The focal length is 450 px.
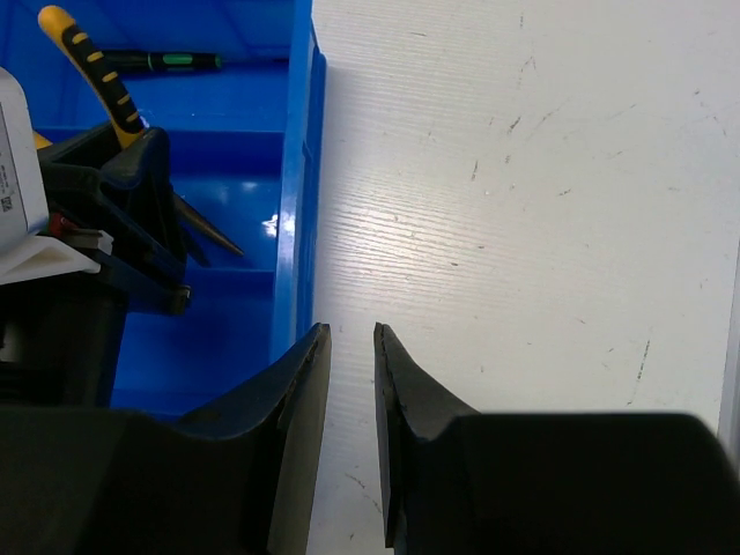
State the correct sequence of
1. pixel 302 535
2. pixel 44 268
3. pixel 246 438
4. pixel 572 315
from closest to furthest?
1. pixel 246 438
2. pixel 302 535
3. pixel 44 268
4. pixel 572 315

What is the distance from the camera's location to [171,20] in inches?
11.42

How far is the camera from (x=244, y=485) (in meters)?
0.06

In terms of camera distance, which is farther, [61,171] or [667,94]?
[667,94]

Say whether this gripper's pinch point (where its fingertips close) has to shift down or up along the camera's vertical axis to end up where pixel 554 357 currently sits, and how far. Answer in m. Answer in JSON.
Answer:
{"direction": "down", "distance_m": 0.033}

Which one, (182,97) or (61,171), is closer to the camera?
(61,171)

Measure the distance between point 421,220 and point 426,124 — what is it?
0.07m

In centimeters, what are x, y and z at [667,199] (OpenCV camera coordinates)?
(20.9, -6.0, 31.5)

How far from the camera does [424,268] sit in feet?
1.04

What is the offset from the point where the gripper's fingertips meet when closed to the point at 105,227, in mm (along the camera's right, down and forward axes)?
(-94, -38, 22)

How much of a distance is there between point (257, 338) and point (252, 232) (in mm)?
74

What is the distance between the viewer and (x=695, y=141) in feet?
1.04

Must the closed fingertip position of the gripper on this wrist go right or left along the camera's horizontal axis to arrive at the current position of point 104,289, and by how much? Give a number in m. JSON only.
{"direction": "left", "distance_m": 0.095}

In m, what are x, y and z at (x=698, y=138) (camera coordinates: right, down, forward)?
(0.233, -0.104, 0.318)

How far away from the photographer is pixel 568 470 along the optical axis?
3.1cm

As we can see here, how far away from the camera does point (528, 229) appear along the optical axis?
0.32 meters

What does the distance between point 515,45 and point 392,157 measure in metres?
0.12

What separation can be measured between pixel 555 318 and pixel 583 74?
0.585 ft

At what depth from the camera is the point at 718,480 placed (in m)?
0.03

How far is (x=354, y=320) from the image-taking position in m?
0.32

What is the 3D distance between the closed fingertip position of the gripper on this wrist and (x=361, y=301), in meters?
0.17

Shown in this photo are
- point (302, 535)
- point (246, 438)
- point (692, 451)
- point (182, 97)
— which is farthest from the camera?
point (182, 97)

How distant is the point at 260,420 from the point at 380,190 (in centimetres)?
26.7

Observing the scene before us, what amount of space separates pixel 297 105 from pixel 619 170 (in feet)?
0.75

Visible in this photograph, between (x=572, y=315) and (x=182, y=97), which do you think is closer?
(x=572, y=315)

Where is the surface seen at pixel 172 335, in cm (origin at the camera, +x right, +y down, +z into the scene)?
(-13.8, 3.6, 31.6)

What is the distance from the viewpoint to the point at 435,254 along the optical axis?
0.32 m
